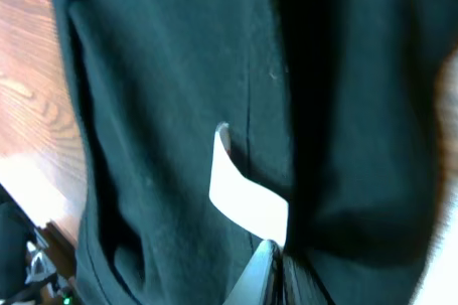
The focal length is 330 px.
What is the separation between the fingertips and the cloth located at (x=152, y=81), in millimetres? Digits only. 127
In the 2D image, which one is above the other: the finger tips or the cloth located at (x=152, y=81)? the cloth located at (x=152, y=81)
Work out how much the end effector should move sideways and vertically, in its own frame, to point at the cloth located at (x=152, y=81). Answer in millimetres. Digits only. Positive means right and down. -70, -26
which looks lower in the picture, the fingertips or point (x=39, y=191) the fingertips
